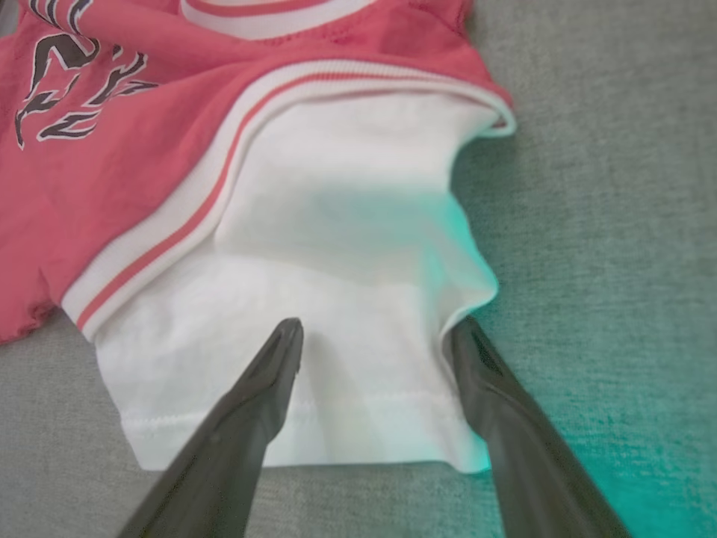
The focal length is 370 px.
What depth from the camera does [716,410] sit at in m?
0.065

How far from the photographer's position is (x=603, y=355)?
7.6 cm

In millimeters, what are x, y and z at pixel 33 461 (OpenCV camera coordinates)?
(-143, 84, 154)

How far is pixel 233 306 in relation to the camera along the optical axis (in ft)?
0.382

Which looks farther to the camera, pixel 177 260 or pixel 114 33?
pixel 114 33

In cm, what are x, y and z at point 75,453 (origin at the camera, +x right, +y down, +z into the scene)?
(-11.3, 7.3, 14.1)

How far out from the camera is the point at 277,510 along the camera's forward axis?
104 millimetres

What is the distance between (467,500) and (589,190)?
0.258 ft

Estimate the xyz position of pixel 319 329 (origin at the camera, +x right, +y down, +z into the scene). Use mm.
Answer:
(-11, 18, 106)

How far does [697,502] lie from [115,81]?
237 millimetres

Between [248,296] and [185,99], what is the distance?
69 mm

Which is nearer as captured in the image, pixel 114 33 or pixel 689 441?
pixel 689 441

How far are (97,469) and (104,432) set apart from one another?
15mm

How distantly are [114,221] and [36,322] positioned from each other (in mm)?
80

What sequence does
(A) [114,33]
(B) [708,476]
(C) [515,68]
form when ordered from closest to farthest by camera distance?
(B) [708,476] < (C) [515,68] < (A) [114,33]

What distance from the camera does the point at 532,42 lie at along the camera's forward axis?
0.321 ft

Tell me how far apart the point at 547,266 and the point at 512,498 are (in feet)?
0.164

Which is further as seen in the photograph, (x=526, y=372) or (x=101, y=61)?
(x=101, y=61)

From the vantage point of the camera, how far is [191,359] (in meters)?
0.117

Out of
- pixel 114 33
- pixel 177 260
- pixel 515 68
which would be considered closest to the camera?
pixel 515 68

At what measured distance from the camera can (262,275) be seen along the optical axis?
0.116 meters

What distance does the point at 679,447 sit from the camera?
2.64 inches

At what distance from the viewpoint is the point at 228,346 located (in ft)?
0.375
